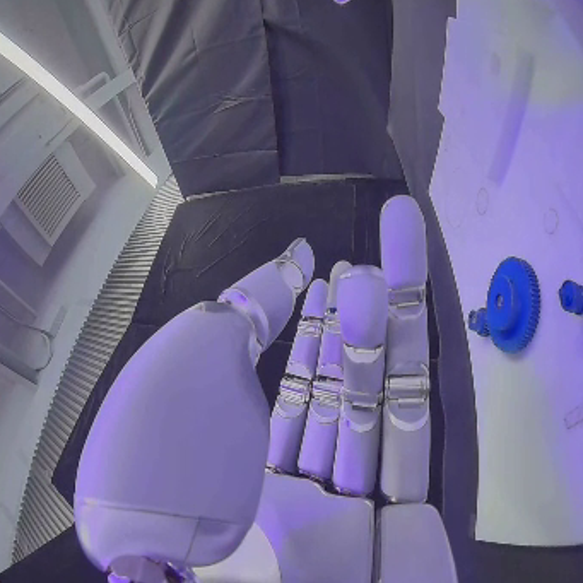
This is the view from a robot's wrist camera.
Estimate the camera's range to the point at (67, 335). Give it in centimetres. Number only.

106.1

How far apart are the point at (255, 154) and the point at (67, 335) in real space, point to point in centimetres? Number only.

154.8

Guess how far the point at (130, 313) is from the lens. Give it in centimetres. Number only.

114.5

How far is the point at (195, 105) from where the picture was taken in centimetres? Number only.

115.4

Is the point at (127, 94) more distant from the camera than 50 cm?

yes

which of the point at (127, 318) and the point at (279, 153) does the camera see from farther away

point at (279, 153)

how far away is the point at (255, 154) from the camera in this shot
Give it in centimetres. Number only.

136.9

